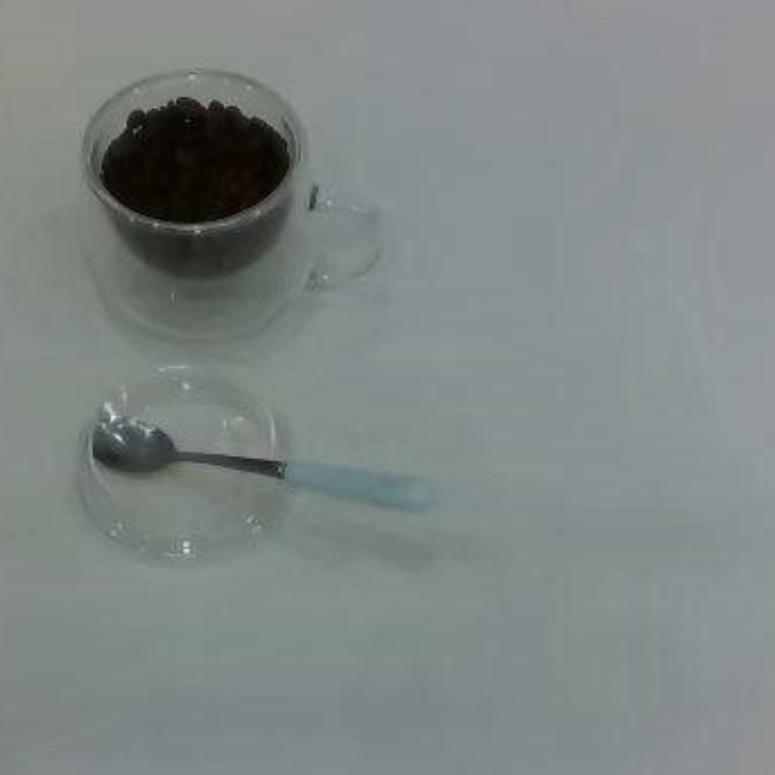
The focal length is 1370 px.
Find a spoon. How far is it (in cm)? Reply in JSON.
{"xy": [129, 443], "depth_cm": 54.9}
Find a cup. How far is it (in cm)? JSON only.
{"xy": [190, 281], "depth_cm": 56.4}
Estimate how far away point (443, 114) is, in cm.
64.6
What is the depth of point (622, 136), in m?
0.639
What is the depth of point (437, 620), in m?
0.517
